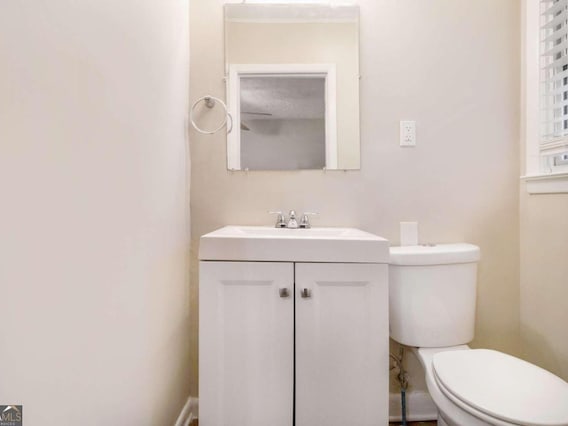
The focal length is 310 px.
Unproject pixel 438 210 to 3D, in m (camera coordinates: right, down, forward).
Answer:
(0.70, -0.01, 1.44)

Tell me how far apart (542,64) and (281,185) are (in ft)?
4.03

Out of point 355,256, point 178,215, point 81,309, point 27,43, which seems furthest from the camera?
point 178,215

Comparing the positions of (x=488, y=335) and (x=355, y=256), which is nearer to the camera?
(x=355, y=256)

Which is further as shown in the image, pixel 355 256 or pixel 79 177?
pixel 355 256

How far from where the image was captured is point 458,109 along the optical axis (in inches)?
57.0

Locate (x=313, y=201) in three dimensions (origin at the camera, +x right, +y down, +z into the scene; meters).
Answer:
(0.14, -0.05, 1.46)

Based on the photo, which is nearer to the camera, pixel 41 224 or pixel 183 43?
pixel 41 224

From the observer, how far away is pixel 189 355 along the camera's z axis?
4.69 ft

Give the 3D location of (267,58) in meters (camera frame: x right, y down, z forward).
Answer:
(-0.08, -0.70, 1.43)

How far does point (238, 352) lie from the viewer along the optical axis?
41.7 inches

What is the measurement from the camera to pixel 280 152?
1.45m

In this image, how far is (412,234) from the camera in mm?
1429

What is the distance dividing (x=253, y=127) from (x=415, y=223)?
2.82ft

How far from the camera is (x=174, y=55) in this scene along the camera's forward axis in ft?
4.08

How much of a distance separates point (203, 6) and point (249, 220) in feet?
3.29

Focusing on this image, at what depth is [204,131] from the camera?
4.68 ft

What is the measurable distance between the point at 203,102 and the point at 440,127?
3.58ft

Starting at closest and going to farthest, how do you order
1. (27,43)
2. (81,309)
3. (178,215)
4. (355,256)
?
(27,43) → (81,309) → (355,256) → (178,215)

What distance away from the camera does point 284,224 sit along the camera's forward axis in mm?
1419

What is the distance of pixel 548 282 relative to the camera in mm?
1290

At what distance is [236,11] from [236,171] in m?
0.73

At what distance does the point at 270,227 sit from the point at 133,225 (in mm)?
655
